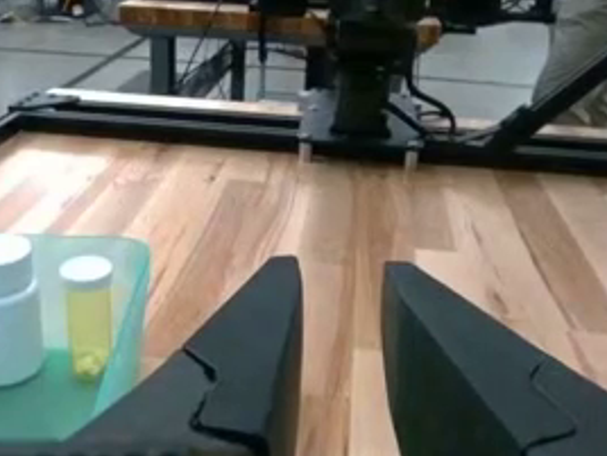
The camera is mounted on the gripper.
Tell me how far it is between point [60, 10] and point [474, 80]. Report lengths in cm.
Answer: 345.3 cm
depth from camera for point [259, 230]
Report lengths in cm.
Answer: 59.1 cm
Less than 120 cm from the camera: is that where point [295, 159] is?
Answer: yes
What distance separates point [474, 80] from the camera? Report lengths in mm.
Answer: 3786 mm
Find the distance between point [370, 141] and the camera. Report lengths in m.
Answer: 0.743 m
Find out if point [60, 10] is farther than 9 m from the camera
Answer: no
